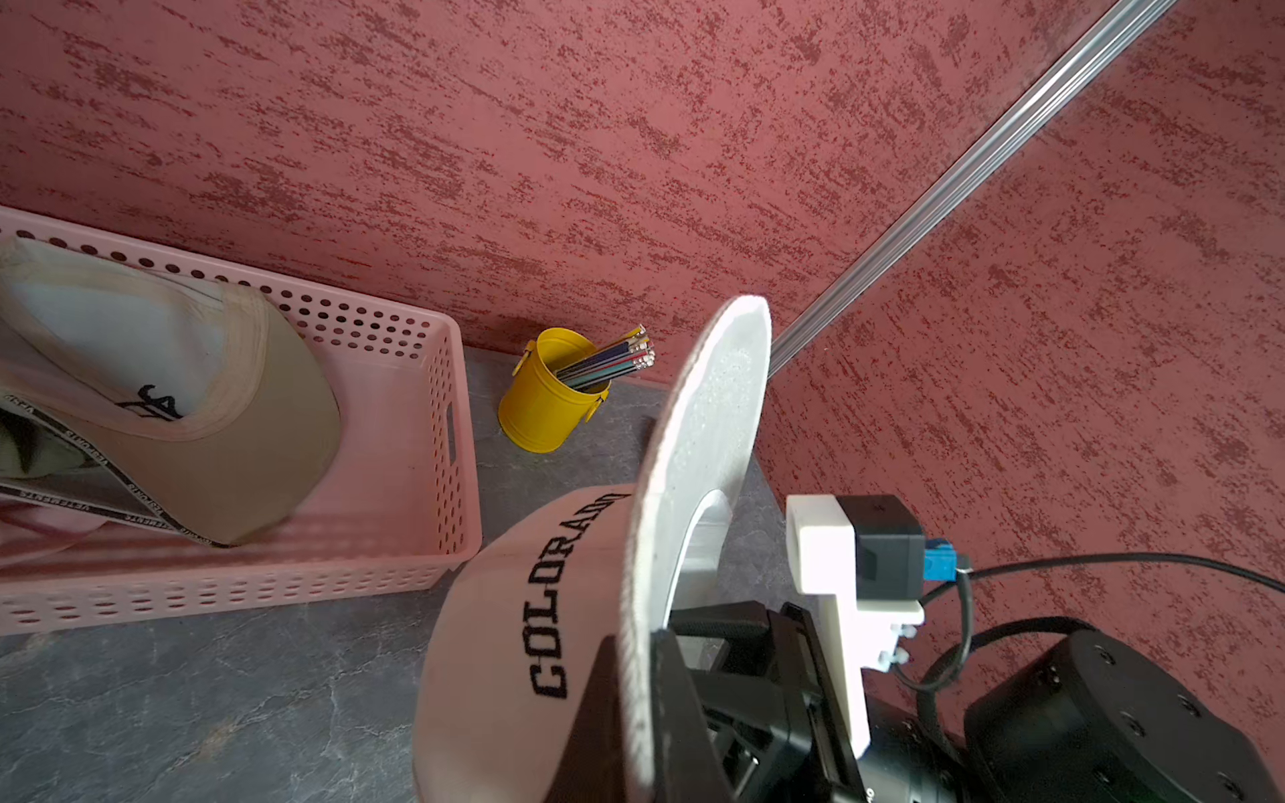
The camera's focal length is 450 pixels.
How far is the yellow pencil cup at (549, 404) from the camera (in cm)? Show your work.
Physical size ≈ 14.4 cm
Opposite edges: (526, 450), (584, 338)
Apparent size = √((584 - 526)² + (450 - 338)²) = 126 px
Depth = focal length · physical size / apparent size = 450 · 14.4 / 126 = 51.4 cm
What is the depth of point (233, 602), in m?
0.31
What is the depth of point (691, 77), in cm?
43.9
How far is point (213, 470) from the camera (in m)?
0.32
